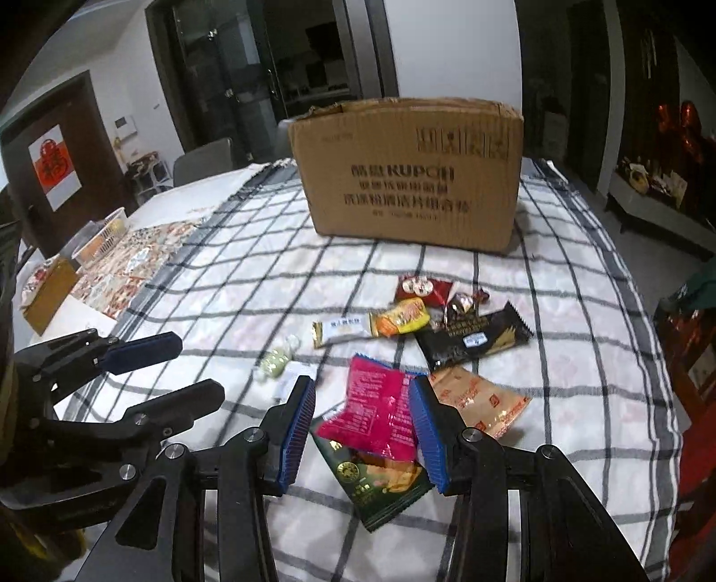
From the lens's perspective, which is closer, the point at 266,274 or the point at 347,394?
the point at 347,394

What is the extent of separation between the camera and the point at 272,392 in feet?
0.69

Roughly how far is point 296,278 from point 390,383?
17.8 centimetres

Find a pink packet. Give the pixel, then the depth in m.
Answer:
(381, 412), 0.150 m

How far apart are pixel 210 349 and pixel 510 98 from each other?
145.2 centimetres

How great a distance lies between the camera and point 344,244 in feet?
1.07

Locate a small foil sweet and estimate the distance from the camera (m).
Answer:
(463, 305), 0.219 m

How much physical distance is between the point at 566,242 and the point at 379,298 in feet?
0.84

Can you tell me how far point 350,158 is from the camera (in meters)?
0.25

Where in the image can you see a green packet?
(381, 488)

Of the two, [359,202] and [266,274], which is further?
[266,274]

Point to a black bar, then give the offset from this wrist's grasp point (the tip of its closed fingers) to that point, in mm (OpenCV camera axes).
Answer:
(475,340), offset (86, -12, 71)

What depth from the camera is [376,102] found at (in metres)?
0.30

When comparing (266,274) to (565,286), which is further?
(266,274)

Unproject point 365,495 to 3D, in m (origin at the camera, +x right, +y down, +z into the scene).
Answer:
(0.002, 0.113, 0.140)

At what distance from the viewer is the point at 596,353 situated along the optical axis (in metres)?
0.18

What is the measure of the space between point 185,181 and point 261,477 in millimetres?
1132

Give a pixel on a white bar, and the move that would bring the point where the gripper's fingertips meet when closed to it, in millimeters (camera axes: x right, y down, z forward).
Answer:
(343, 331), offset (-17, -17, 100)

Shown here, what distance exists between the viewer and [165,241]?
18.52 inches

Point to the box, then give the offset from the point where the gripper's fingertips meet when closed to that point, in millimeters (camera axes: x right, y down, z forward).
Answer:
(410, 173), offset (45, -166, 110)

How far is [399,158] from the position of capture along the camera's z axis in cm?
23.1

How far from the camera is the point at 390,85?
994 millimetres

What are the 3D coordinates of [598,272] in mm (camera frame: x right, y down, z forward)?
(276, -42, 233)
